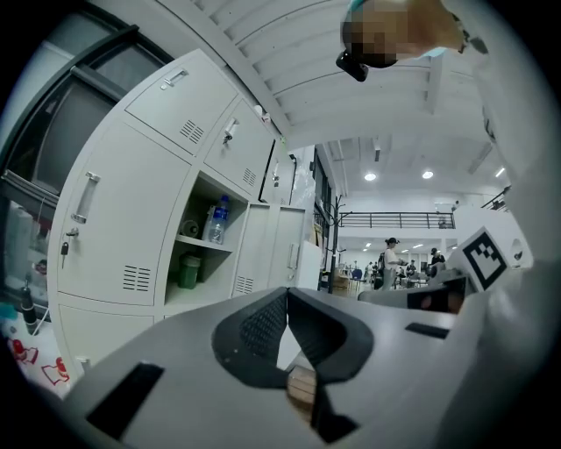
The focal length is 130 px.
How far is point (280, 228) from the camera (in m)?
0.52
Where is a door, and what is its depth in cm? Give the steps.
Pixel: (282, 251)
Opposite edges: (240, 248), (298, 257)
Size in the image = sqrt((298 - 240)**2 + (257 - 248)**2) = 59 px
True size ~ 23.5 cm
Distance = focal length * true size / size in the image = 130 * 23.5 / 59 = 51.8 cm
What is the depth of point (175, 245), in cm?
56.4
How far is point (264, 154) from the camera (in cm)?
64.1
